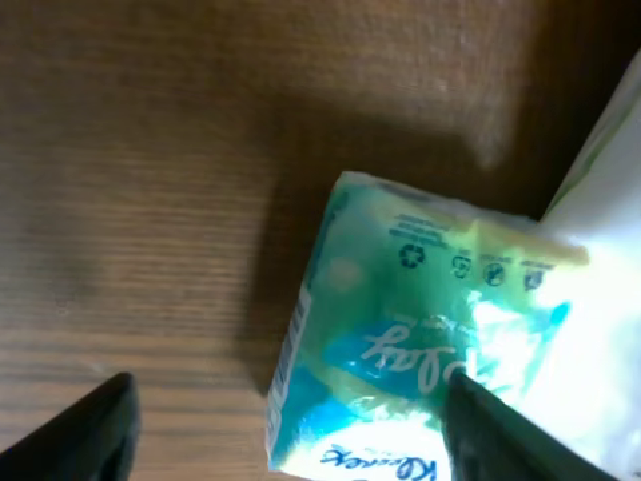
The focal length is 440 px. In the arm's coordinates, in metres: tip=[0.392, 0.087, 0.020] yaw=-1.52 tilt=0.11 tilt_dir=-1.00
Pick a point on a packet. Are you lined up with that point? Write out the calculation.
Packet: at (440, 285)
Going straight down, the gripper lands at: (285, 398)
Gap right in the image ~ 0.029 m
Gap up in the image ~ 0.030 m
Image right, in the arm's axes = (cos(yaw), sin(yaw)) = (cos(-1.52), sin(-1.52)) = (0.051, -0.999)
Image up, in the arm's axes = (-sin(yaw), cos(yaw)) = (0.999, 0.051)
Move = gap right * image right + gap up * image up = 0.029 * (0.051, -0.999) + 0.030 * (0.999, 0.051) = (0.031, -0.027) m
Goal = tip + move = (0.392, 0.087) + (0.031, -0.027) = (0.423, 0.060) m
Distance to move = sqrt(0.031**2 + (-0.027)**2) = 0.041 m
Lined up (within 0.02 m)? 0.041 >= 0.02, so no
